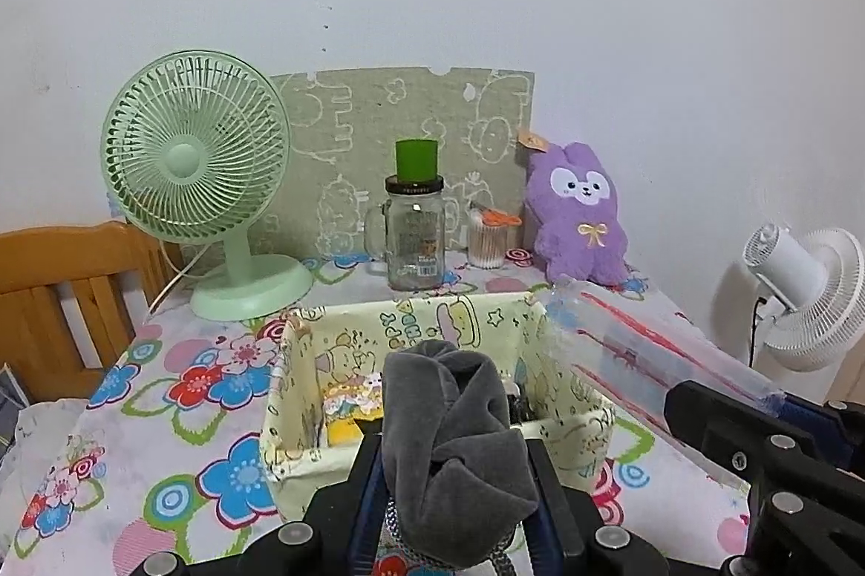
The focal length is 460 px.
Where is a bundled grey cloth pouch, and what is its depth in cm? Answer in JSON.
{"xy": [454, 459], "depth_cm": 9.1}
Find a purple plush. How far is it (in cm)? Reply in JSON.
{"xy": [582, 242], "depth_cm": 57.9}
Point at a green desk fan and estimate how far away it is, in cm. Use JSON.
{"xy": [198, 134], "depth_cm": 36.5}
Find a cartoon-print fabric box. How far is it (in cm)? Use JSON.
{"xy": [330, 345], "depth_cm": 34.7}
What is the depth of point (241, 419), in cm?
36.9
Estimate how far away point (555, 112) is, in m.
0.623
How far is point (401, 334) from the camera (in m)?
0.353
